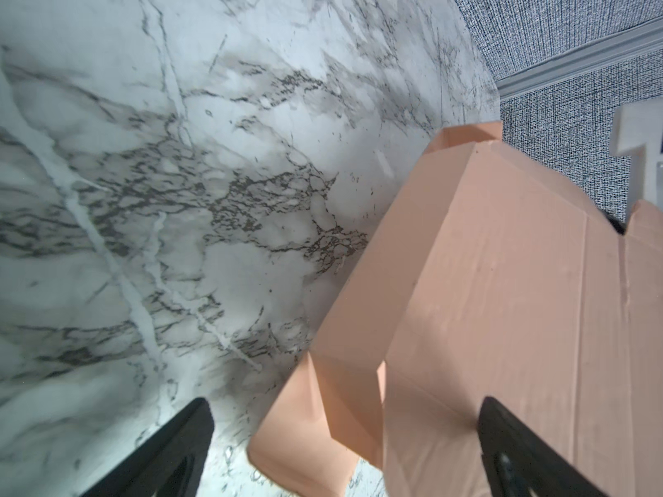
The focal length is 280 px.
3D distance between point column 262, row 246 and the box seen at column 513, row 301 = 0.118 m
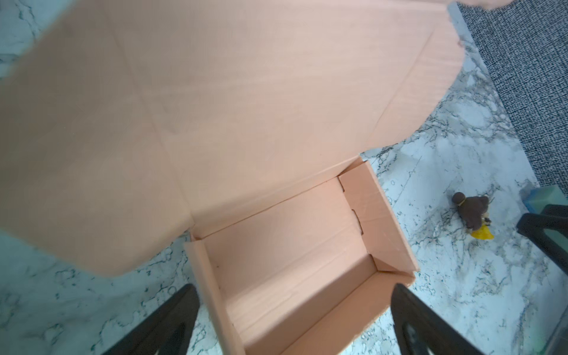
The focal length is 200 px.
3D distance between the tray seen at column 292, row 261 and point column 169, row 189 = 0.122 m
